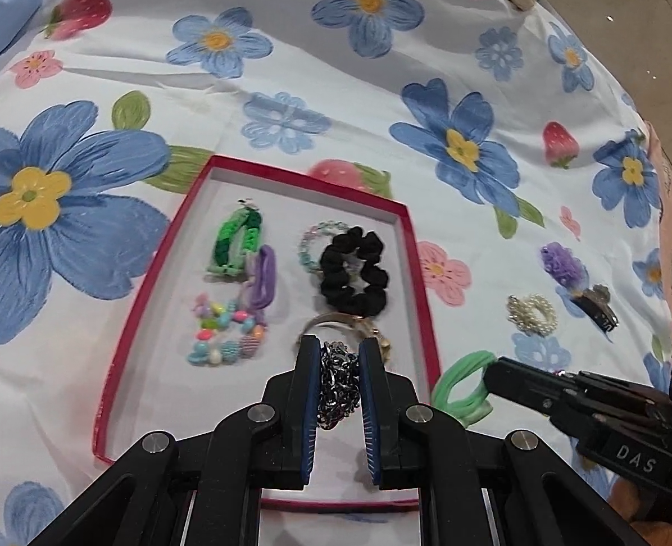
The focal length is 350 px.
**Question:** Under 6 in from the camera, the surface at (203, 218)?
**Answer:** Nope

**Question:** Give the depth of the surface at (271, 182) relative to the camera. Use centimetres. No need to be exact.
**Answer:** 34 cm

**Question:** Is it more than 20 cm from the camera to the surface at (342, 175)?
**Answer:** Yep

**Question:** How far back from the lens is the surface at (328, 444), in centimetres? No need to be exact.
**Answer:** 20 cm

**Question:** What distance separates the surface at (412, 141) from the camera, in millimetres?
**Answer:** 487 mm

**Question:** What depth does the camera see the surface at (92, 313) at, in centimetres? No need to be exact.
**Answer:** 19 cm

